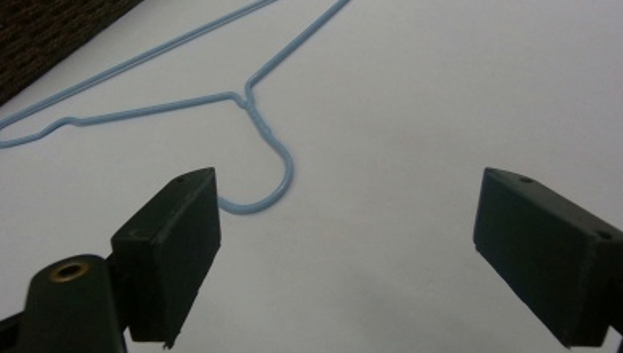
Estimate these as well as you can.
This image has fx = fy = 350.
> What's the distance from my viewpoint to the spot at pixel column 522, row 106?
Roughly 7.7 inches from the viewpoint.
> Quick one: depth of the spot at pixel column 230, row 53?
11.1 inches.
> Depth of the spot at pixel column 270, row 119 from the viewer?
I'd say 9.1 inches.
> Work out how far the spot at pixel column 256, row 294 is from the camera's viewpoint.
Its depth is about 6.6 inches.
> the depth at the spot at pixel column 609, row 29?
I'd say 8.4 inches.
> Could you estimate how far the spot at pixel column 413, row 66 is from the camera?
9.1 inches or so.
